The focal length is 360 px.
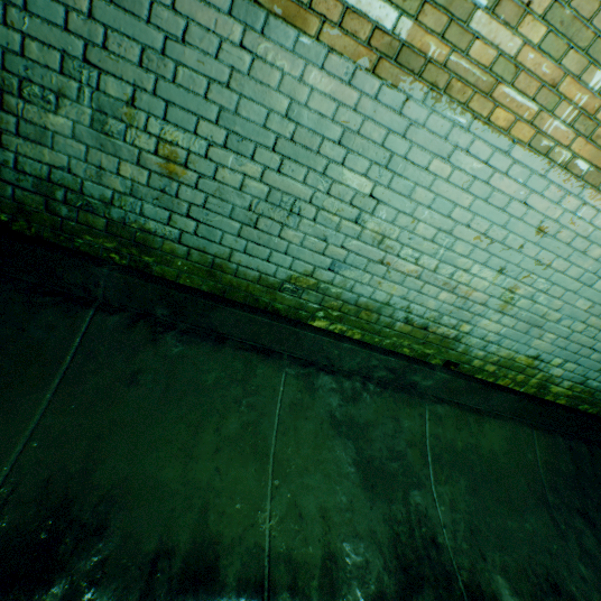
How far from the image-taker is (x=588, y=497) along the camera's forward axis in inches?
126

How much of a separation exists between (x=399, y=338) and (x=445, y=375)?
0.54 m

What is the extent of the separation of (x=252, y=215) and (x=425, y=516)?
227 centimetres

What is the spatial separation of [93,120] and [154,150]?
0.30 meters

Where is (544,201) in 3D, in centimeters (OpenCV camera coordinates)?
(156, -64, 221)

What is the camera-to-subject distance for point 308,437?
2.41m

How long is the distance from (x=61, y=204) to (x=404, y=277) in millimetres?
2137

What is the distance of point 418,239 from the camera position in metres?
2.31

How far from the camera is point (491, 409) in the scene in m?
3.22

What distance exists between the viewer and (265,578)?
5.89 ft

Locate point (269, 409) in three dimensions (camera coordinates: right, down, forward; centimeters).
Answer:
(-20, 71, 240)

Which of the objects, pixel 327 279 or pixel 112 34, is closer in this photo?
pixel 112 34

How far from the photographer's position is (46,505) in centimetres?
167

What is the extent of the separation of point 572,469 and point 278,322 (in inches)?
124

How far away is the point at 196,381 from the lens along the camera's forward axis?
2.29m

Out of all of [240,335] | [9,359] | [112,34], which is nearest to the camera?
[112,34]

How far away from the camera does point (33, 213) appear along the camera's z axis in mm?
2072

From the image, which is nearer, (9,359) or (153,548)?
(153,548)

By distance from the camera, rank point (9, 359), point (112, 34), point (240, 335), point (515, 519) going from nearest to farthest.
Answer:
point (112, 34) → point (9, 359) → point (240, 335) → point (515, 519)

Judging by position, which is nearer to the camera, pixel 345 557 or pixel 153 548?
pixel 153 548

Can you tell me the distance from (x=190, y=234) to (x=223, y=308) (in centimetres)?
52

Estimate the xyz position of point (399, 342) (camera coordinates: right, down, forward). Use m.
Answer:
(0.79, 0.33, 2.82)

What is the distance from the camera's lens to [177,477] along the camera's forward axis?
6.44 feet
